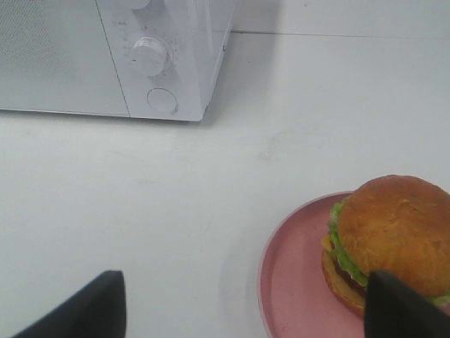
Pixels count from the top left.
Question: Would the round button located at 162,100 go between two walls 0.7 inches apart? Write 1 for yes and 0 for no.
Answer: 0

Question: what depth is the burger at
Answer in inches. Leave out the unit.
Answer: 11.8

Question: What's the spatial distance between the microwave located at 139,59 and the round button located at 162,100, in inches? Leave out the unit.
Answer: 2.6

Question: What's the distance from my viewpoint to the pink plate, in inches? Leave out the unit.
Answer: 13.9

